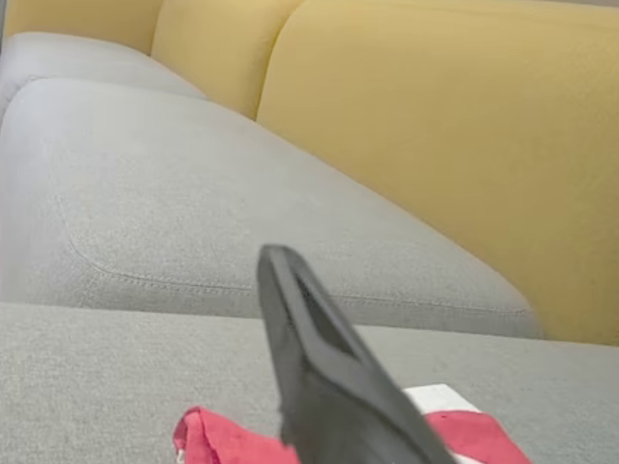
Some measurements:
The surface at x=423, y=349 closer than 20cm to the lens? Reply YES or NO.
NO

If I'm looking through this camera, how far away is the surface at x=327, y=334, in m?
0.093m

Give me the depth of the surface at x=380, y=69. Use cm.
130.0cm

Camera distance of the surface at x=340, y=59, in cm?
142.4cm

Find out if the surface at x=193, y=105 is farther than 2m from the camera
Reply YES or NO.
NO

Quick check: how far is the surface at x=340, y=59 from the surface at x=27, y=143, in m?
0.656m

